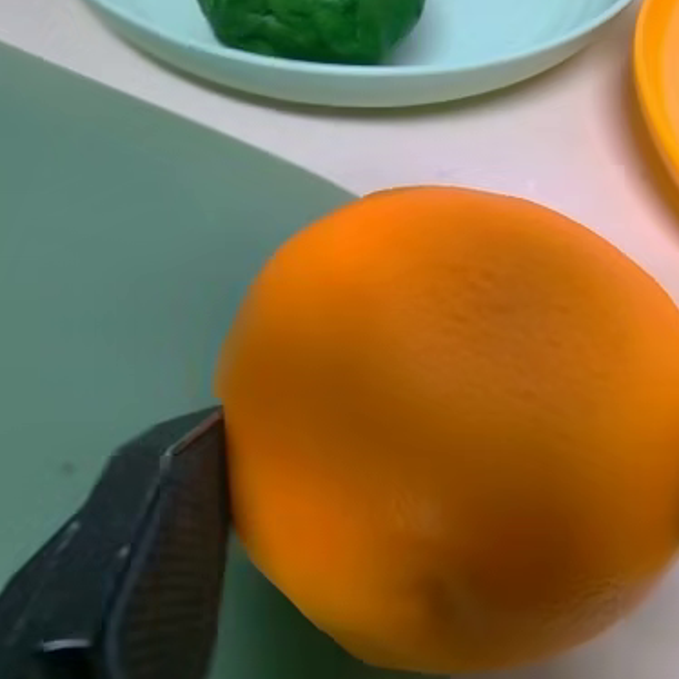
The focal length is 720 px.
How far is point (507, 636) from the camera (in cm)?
8.2
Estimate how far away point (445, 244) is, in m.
0.090
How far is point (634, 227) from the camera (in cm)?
18.3
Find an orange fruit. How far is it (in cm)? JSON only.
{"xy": [458, 385], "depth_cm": 8.1}
